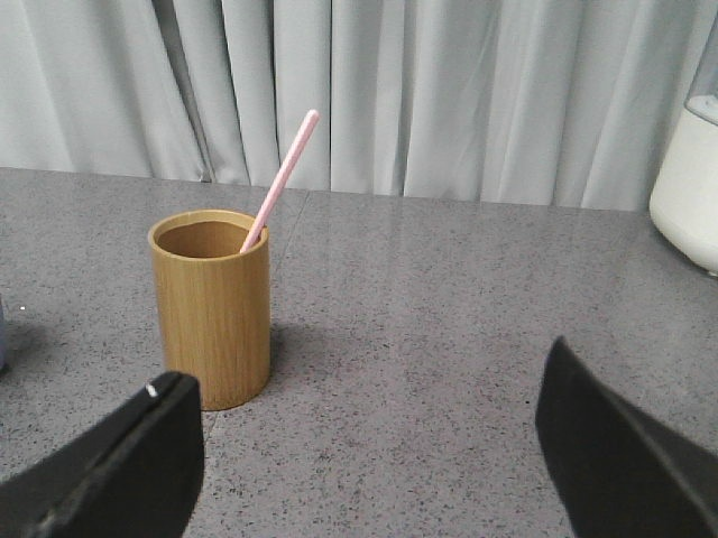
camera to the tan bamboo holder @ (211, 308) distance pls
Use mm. 376 millimetres
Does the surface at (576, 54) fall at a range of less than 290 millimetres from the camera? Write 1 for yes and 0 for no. 0
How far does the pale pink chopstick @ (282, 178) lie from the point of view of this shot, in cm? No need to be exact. 38 centimetres
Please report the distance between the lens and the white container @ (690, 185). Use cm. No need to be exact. 64 centimetres
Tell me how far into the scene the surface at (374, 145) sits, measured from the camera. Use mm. 798 millimetres
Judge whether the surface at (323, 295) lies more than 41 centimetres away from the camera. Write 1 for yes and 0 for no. 1
